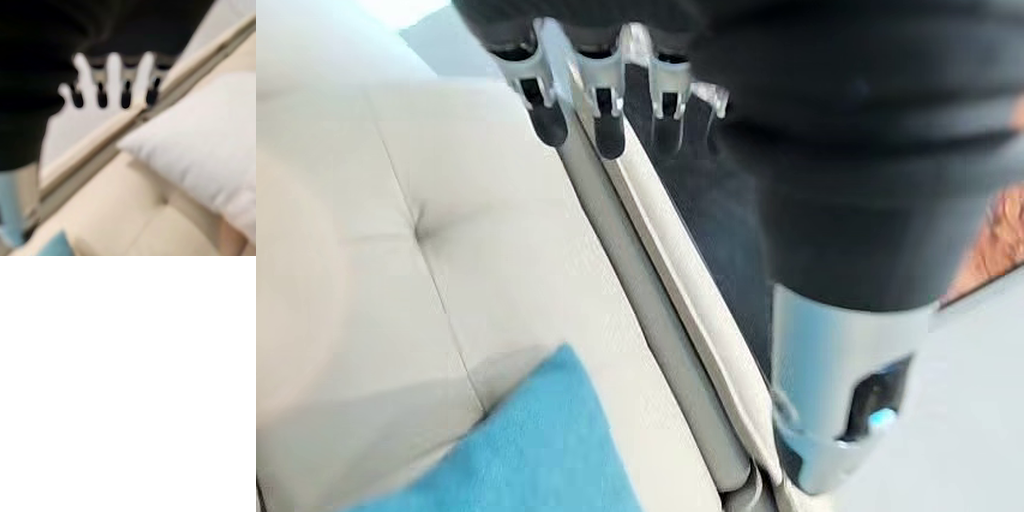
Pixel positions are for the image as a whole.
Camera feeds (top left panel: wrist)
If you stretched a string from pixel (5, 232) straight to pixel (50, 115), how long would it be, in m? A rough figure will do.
0.09 m.
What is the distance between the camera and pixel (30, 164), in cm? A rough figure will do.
7 cm.
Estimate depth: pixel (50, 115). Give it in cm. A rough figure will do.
7 cm.
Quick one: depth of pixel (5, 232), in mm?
98 mm.
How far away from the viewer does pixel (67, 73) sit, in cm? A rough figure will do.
6 cm.
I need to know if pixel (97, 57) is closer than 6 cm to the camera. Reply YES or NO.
NO.
